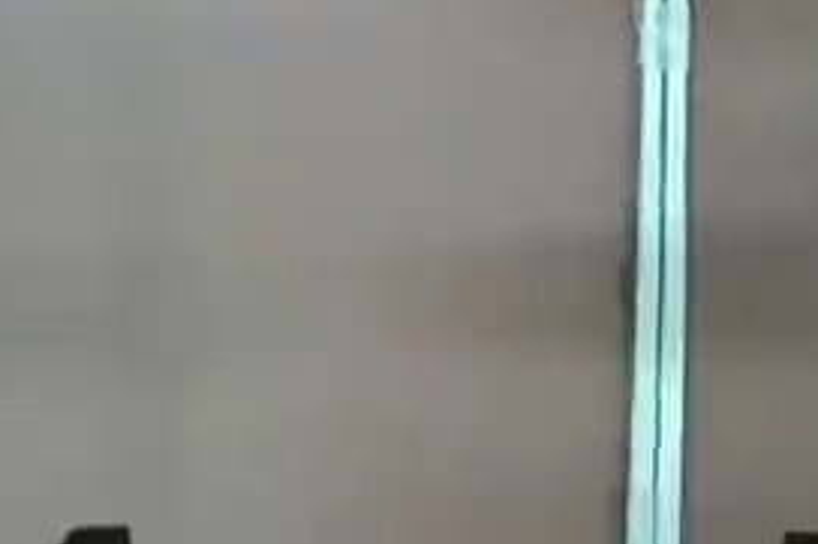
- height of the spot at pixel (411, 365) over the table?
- 0.000 metres
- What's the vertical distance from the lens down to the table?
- 0.324 metres
